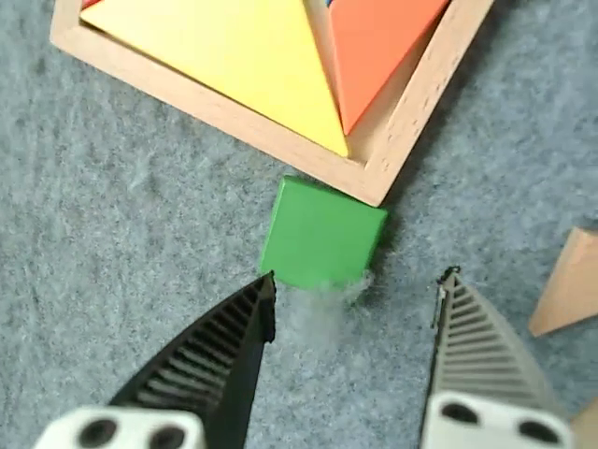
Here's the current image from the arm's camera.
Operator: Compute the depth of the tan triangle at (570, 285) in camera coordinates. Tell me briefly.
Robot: 120 mm from the camera.
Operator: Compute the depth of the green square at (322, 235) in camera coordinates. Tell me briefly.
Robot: 133 mm from the camera.
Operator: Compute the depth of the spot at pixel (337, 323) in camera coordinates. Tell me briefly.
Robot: 152 mm from the camera.
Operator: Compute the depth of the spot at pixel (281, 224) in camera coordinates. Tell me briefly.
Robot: 135 mm from the camera.
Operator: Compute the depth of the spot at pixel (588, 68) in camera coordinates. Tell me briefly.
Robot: 111 mm from the camera.
